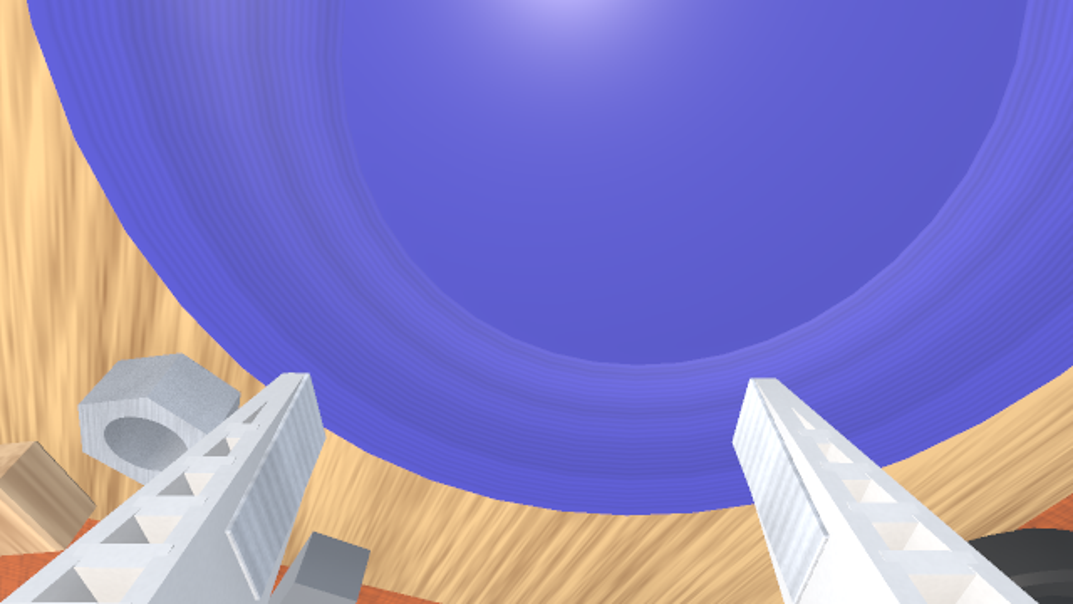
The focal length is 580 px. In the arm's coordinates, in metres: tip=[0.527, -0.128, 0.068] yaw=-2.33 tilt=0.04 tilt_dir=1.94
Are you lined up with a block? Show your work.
Block: pixel (37, 502)
Going straight down, the gripper lands at: (534, 268)
Error right in the picture ≈ -0.176 m
Error up in the picture ≈ -0.094 m
Picture right, in the arm's axes = (cos(yaw), sin(yaw)) = (cos(-2.33), sin(-2.33)) = (-0.688, -0.725)
Picture up, in the arm's axes = (-sin(yaw), cos(yaw)) = (0.725, -0.688)
Move = error right × picture right + error up × picture up = -0.176 × (-0.688, -0.725) + (-0.094) × (0.725, -0.688) = (0.053, 0.192) m
New position = tip + move = (0.527, -0.128) + (0.053, 0.192) = (0.580, 0.064) m
Distance to move = √(0.053² + 0.192²) = 0.199 m
Lined up (within 0.02 m)? 0.199 ≥ 0.02, so no
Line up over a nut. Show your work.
Nut: pixel (158, 398)
Going straight down, the gripper lands at: (534, 268)
Error right in the picture ≈ -0.111 m
Error up in the picture ≈ -0.038 m
Picture right, in the arm's axes = (cos(yaw), sin(yaw)) = (cos(-2.33), sin(-2.33)) = (-0.688, -0.725)
Picture up, in the arm's axes = (-sin(yaw), cos(yaw)) = (0.725, -0.688)
Move = error right × picture right + error up × picture up = -0.111 × (-0.688, -0.725) + (-0.038) × (0.725, -0.688) = (0.049, 0.107) m
New position = tip + move = (0.527, -0.128) + (0.049, 0.107) = (0.576, -0.021) m
Distance to move = √(0.049² + 0.107²) = 0.118 m
Lined up already (within 0.02 m)? 0.118 ≥ 0.02, so no
